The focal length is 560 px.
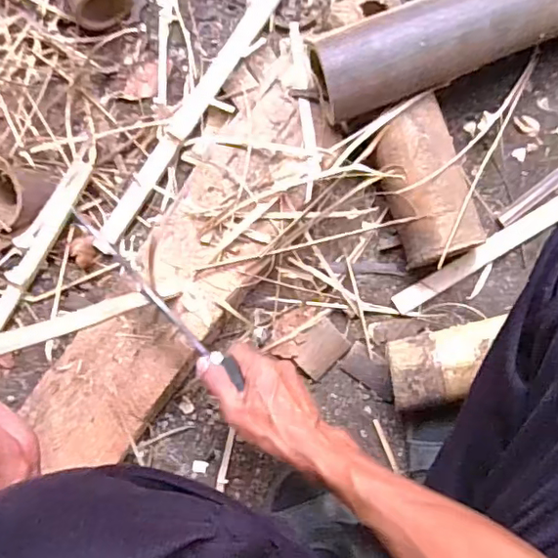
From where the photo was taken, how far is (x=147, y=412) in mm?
619

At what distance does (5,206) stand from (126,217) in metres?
0.153

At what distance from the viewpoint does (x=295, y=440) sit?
0.454 m

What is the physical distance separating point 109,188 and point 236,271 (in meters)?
0.210

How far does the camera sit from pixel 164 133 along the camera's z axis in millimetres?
677

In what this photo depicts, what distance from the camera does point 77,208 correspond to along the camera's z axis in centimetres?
69.0

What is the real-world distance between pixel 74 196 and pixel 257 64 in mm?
263

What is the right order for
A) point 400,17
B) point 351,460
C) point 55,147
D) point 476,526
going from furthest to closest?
point 55,147 → point 400,17 → point 351,460 → point 476,526

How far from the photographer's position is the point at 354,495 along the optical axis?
1.333 ft

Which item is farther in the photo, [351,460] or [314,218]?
[314,218]

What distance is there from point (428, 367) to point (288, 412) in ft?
0.537

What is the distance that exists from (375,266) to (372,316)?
0.190 ft

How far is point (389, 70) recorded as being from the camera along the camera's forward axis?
0.554 m

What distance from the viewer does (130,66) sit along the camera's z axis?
71.8cm

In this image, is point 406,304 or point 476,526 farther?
point 406,304

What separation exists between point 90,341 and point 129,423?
101 millimetres

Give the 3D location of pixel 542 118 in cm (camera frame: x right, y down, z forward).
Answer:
(29.6, -17.8, 63.1)

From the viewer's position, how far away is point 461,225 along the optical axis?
567 mm

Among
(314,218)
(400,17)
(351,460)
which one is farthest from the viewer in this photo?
(314,218)

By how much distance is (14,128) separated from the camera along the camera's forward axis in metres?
0.713

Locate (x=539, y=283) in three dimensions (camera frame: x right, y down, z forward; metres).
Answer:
(0.170, 0.004, 0.356)

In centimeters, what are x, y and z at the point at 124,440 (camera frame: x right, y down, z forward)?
(-17.8, 18.8, 64.4)

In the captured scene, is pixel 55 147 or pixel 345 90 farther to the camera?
pixel 55 147
